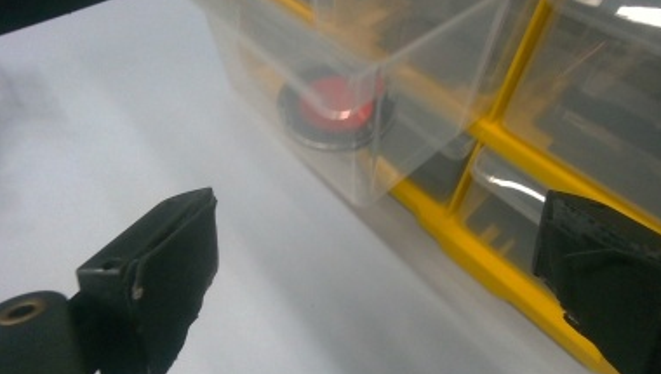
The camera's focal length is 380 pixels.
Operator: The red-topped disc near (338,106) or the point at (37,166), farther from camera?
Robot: The point at (37,166)
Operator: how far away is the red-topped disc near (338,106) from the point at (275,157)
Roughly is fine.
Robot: Around 24 cm
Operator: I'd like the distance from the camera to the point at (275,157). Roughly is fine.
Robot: Around 34 cm
